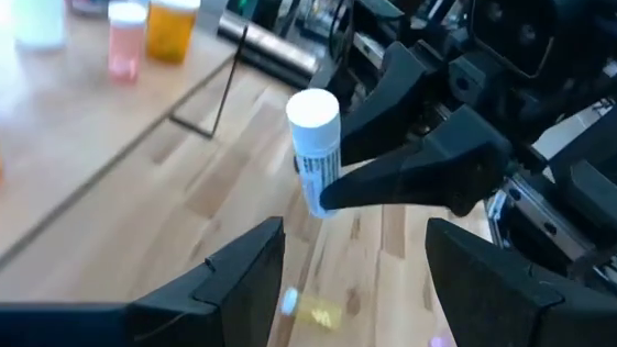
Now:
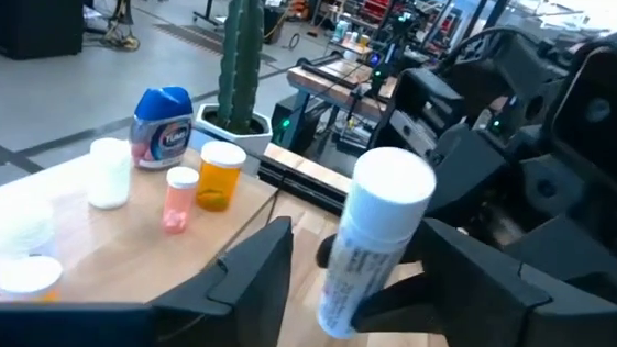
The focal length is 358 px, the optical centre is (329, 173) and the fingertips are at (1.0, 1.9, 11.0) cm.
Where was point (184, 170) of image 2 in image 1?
[128, 7]
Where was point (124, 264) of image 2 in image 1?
[69, 109]
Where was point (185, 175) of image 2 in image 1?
[130, 12]
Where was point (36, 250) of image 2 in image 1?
out of view
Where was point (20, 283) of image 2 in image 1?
out of view
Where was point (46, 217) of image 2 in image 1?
out of view
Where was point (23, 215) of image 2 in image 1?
out of view
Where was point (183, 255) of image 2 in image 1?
[136, 105]
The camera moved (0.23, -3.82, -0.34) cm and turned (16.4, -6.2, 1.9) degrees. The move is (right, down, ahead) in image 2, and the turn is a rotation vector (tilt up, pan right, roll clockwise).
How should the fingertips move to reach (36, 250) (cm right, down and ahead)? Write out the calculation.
Same point in image 1: out of view, so can't triangulate
Estimated depth ≈ 24.8 cm
Right of the camera ≈ -20.6 cm
Down from the camera ≈ 5.5 cm
From the fingertips = (right, down, depth) − fingertips = (-20.6, 5.5, 24.8) − (1.0, 1.9, 11.0) = (-21.6, 3.6, 13.8) cm
Would closing now pinch that exact spot? no
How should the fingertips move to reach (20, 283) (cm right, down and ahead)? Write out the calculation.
Same point in image 1: out of view, so can't triangulate
Estimated depth ≈ 19.1 cm
Right of the camera ≈ -16.8 cm
Down from the camera ≈ 6.0 cm
From the fingertips = (right, down, depth) − fingertips = (-16.8, 6.0, 19.1) − (1.0, 1.9, 11.0) = (-17.8, 4.1, 8.1) cm
Would closing now pinch that exact spot? no
